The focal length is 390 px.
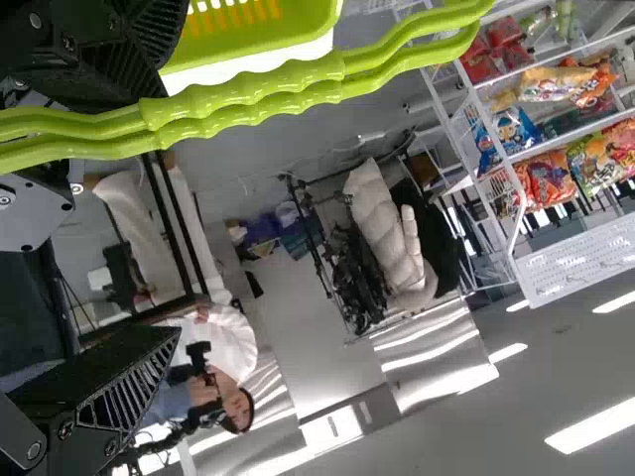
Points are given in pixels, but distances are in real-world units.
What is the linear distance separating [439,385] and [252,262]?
259.6cm

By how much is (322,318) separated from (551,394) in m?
2.509

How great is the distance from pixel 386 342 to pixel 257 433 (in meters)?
1.464

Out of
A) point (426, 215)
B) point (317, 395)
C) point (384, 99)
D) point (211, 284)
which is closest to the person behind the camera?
point (211, 284)

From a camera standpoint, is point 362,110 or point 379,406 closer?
point 362,110

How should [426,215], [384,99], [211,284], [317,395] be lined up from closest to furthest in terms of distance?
1. [211,284]
2. [384,99]
3. [426,215]
4. [317,395]

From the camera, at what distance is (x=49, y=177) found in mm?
210

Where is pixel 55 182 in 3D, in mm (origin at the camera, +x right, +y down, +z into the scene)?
(-143, -28, 212)

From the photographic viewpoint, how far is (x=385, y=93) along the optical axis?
2668mm

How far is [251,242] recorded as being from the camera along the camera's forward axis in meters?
4.245

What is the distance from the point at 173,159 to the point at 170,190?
301 mm

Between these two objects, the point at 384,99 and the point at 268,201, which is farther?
the point at 268,201

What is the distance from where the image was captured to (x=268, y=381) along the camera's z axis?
363.2cm

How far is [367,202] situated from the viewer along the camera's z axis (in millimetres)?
3302

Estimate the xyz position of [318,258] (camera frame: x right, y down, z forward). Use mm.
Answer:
(21, 222, 3599)

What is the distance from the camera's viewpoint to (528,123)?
148.1 cm

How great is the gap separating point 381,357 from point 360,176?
1.717m

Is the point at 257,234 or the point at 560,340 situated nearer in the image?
the point at 257,234

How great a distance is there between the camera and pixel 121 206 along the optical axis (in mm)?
2243

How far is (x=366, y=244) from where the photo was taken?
3418 mm

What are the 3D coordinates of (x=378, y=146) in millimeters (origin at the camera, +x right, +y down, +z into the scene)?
(563, -803, 3555)

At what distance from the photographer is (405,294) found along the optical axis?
338.7 centimetres

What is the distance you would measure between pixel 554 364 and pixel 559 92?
3.853 meters
